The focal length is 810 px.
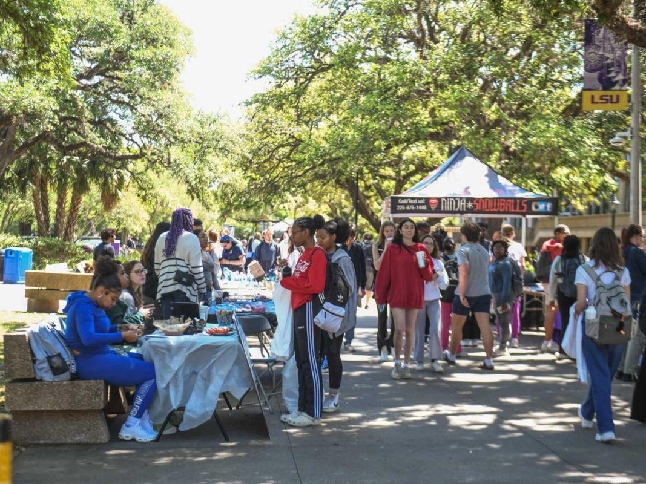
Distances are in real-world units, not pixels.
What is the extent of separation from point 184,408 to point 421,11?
61.2 ft

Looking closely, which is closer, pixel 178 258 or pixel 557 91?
pixel 178 258

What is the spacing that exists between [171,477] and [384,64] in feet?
60.9

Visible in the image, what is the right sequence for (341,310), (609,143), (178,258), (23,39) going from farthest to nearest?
(609,143) → (23,39) → (178,258) → (341,310)

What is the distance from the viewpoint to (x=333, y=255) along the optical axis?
7.61 meters

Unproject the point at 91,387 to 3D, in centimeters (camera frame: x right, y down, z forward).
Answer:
(-186, 117, 653)

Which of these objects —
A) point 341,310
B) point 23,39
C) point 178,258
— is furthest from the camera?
point 23,39

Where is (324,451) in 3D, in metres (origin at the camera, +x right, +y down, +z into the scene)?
(0.01, 1.65, 6.42)

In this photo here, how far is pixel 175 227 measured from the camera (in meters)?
9.17

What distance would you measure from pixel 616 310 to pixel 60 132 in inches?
1034

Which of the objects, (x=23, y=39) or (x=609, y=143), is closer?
(x=23, y=39)

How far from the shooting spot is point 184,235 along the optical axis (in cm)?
907

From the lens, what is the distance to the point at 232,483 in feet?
18.4

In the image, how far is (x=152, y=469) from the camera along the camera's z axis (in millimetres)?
5901

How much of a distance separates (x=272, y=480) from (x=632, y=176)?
12.7 metres

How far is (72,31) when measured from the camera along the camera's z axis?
1638 cm

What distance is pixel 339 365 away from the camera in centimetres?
771

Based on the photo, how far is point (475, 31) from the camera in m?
22.4

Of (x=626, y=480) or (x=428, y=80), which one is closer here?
(x=626, y=480)

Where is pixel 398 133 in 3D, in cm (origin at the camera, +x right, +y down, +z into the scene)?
(195, -280, 2100)

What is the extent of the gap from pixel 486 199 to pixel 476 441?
7311mm

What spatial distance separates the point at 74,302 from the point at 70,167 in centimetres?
2693

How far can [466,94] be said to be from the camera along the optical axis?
1995cm
